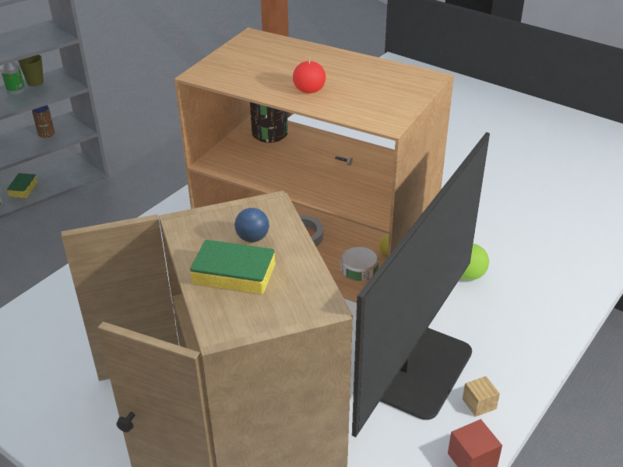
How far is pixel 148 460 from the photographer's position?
1.330 metres

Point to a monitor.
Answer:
[415,304]

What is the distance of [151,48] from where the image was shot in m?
4.230

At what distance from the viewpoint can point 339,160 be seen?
176.0 centimetres

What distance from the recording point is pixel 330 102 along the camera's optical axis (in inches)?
60.28

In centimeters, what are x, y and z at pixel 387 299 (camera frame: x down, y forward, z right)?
(10.4, 125.4, 12.0)

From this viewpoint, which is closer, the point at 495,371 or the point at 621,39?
the point at 495,371

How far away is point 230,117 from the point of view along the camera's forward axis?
1.838 m

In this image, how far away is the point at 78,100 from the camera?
3.177 m

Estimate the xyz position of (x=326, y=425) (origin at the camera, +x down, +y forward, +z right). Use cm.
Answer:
(31.3, 129.9, 2.5)

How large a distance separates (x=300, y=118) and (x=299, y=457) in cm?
123.7

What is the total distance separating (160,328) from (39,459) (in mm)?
312

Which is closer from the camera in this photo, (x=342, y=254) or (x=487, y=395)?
(x=487, y=395)

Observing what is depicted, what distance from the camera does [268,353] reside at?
1152 mm

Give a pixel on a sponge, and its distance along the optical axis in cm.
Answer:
(233, 266), 121.2 cm

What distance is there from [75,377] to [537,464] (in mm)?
1291

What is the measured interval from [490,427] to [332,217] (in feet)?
2.260

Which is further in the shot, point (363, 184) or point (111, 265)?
point (363, 184)

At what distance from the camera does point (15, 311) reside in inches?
67.25
